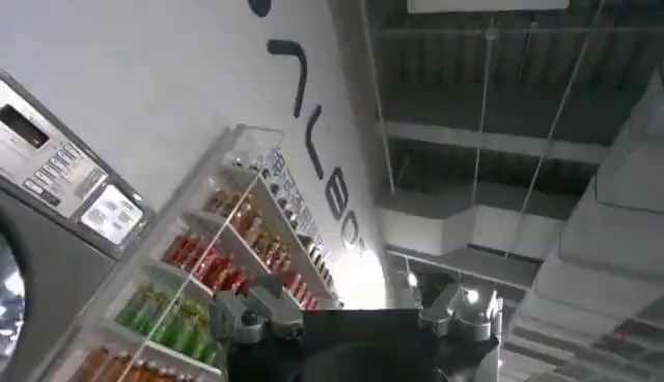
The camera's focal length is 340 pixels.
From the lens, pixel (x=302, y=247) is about 2.6m away.
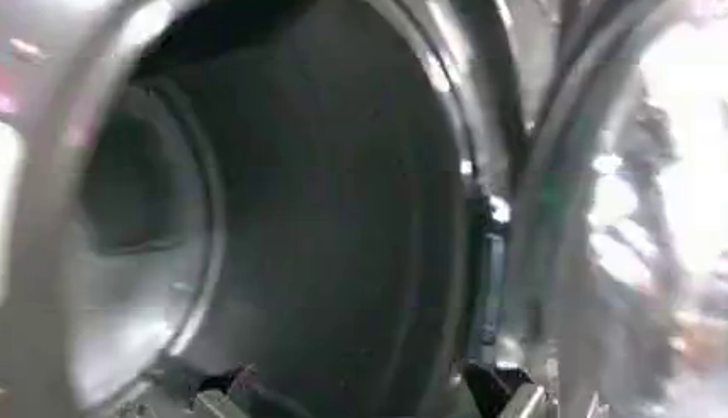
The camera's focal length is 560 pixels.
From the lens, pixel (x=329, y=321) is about 0.6m away.
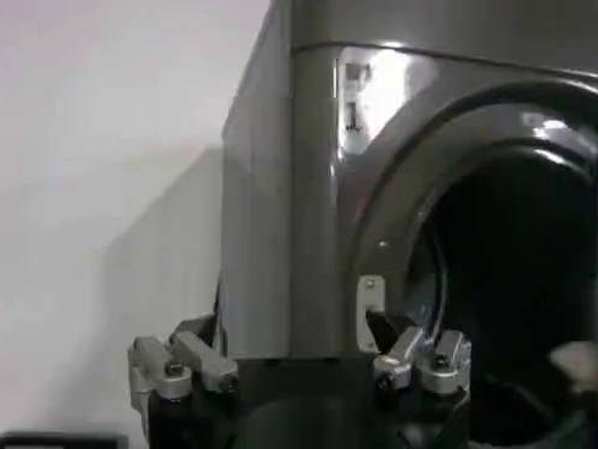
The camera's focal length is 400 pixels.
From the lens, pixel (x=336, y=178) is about 0.4m away.
